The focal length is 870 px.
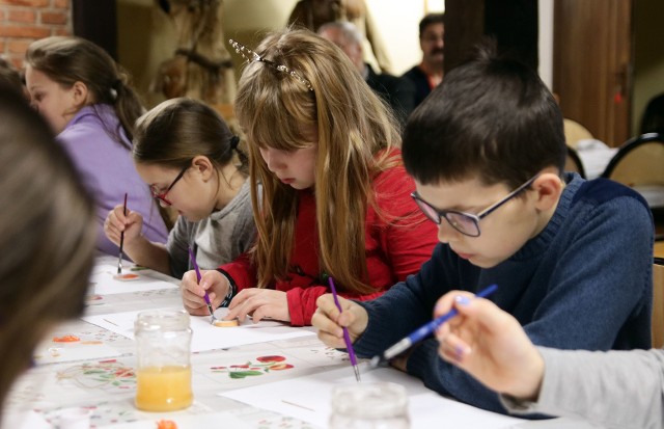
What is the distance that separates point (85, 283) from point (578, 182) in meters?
0.92

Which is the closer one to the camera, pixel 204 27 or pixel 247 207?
pixel 247 207

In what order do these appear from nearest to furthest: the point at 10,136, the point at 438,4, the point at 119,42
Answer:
1. the point at 10,136
2. the point at 119,42
3. the point at 438,4

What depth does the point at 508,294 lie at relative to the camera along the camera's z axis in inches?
53.7

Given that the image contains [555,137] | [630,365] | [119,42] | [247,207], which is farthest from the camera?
[119,42]

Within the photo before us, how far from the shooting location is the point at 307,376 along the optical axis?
141 centimetres

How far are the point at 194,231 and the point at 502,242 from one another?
4.60 ft

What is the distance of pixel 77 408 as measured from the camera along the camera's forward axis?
4.14 feet

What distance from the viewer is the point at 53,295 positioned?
609 millimetres

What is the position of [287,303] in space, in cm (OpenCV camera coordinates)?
(-9, 18, 176)

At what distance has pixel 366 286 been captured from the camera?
185cm

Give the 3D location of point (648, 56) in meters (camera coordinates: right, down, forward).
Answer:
(2.66, -1.32, 7.34)

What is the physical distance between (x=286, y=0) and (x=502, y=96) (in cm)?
482

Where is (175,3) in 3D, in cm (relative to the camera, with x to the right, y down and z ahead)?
(-97, -131, 546)

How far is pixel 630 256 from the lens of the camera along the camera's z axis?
1.23 m

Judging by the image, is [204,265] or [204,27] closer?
[204,265]

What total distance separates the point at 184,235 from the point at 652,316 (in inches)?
60.0

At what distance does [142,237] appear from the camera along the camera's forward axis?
2.61m

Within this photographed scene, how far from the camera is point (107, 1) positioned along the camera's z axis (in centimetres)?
518

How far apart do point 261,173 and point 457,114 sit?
2.78 ft

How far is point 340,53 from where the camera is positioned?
6.23ft

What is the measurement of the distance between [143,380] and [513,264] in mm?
579

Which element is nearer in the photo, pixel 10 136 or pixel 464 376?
pixel 10 136
